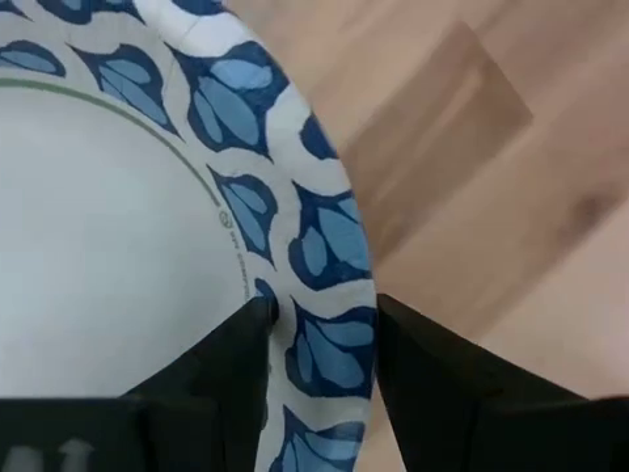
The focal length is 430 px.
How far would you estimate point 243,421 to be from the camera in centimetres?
7.0

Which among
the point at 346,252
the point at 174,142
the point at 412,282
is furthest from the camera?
the point at 412,282

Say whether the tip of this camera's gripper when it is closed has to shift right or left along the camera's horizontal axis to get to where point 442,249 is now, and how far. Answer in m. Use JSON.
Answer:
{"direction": "right", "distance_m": 0.040}

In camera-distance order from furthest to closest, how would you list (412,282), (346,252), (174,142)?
(412,282), (174,142), (346,252)

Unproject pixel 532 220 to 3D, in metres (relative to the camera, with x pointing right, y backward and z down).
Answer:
(0.072, -0.147, -0.005)

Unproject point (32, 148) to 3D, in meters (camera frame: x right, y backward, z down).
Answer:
(-0.079, -0.112, -0.024)

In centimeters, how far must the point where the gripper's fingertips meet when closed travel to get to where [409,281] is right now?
4.3

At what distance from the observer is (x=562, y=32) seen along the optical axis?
14.2 cm

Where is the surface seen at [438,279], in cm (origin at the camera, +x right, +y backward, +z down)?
(4.0, -14.2, 1.4)

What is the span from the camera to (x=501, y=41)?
138 mm

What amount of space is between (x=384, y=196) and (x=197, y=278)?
63 mm

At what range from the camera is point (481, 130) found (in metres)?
0.140

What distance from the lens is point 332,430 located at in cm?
10.1

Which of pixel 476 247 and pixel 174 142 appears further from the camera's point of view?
pixel 476 247

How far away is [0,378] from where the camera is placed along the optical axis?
119 mm

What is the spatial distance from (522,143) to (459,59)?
0.034 m

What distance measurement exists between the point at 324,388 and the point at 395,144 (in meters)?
0.076

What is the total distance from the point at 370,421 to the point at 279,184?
92 millimetres

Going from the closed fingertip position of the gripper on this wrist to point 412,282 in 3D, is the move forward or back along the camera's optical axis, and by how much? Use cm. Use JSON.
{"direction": "forward", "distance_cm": 3.1}

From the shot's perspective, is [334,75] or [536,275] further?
[536,275]

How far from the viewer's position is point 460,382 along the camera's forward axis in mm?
64

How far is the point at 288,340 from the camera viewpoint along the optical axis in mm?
108

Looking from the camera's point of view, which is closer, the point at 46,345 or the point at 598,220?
the point at 46,345

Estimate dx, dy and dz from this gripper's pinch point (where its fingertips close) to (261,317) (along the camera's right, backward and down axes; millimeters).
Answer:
(-12, 19, -3)

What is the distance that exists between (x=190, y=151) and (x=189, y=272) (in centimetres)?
3.6

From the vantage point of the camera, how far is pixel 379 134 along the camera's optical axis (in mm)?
133

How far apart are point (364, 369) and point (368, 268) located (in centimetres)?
2.3
